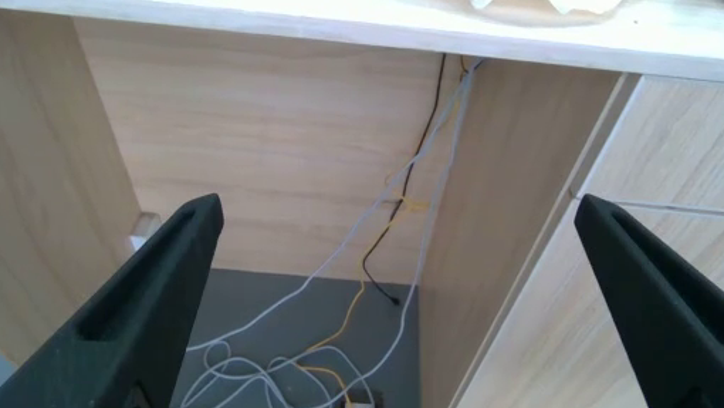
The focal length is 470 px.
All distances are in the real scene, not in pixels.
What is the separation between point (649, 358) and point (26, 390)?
0.115 metres

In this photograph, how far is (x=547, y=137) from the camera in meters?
0.509

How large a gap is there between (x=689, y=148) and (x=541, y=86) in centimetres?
18.6

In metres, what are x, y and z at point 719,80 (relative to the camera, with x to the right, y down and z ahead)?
(0.266, -0.092, 0.348)

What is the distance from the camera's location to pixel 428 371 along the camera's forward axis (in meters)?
1.033

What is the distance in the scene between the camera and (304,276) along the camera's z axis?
1.315 metres

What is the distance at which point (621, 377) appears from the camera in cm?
65.6

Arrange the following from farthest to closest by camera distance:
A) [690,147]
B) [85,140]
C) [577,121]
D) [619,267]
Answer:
[85,140] > [577,121] > [690,147] > [619,267]

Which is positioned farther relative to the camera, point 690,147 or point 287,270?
point 287,270

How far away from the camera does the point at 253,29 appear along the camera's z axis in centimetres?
34.4

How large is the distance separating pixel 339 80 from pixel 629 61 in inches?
24.90

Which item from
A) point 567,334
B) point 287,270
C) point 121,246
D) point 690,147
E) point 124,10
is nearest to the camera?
point 124,10

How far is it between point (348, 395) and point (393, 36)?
37.01 inches

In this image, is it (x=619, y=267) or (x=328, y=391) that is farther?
(x=328, y=391)

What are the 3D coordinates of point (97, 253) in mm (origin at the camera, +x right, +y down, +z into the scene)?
(-558, 106, 995)

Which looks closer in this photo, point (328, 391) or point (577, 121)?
point (577, 121)

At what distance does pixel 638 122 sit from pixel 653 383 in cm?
34.4

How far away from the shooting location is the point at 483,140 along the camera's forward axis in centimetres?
75.8

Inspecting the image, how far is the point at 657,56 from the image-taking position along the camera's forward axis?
341 mm

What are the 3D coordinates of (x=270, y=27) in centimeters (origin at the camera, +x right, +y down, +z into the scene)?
(-6.5, -12.5, 34.1)

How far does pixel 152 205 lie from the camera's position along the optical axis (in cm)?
117.9

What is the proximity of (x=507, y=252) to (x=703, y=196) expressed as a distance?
0.225 m

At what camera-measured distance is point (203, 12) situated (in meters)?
0.336
